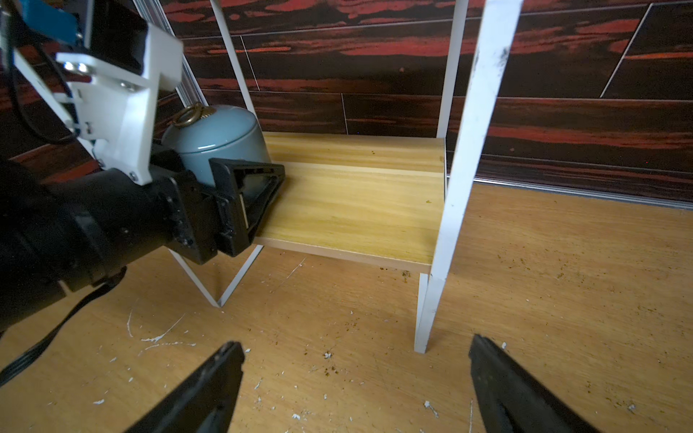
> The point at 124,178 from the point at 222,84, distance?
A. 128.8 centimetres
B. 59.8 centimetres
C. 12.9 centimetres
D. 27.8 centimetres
B
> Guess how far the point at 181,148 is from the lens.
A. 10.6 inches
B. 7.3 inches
B
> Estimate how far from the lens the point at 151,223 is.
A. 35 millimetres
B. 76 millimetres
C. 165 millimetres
C
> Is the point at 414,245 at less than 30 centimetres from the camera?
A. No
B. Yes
B
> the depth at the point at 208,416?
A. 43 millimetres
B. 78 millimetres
B
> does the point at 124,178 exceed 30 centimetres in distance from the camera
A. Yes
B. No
B
